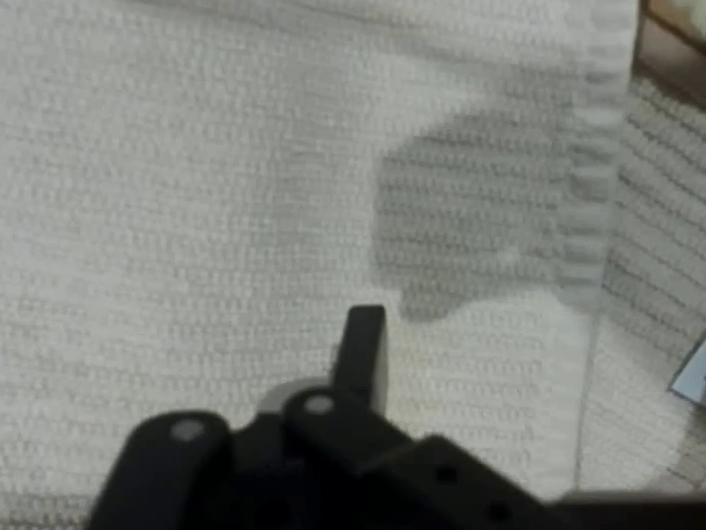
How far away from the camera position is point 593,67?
16.6 cm

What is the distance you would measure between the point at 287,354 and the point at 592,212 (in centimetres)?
7.9

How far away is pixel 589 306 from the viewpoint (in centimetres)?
17.4

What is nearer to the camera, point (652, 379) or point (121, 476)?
point (121, 476)

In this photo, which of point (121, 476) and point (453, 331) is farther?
point (453, 331)

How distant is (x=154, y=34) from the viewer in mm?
166

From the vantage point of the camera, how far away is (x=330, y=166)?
178 mm

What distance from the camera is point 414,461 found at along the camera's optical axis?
0.306 feet

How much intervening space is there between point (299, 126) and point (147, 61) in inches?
1.35

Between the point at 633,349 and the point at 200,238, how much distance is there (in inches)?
4.21

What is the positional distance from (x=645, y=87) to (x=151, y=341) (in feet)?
0.42

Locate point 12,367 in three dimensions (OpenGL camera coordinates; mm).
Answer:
(-71, -22, -169)

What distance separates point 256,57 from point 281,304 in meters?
0.06

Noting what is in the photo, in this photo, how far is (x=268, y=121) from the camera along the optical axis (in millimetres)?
171

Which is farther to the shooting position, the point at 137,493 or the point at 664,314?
the point at 664,314

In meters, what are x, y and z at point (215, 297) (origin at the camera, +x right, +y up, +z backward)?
(-0.030, -0.007, -0.171)

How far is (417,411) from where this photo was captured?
182 millimetres

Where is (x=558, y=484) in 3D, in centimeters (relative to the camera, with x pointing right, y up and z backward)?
(5.1, -5.5, -18.2)

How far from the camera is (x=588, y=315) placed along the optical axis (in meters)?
0.17

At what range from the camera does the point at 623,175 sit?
17.2 cm

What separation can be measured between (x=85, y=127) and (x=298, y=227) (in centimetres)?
4.9
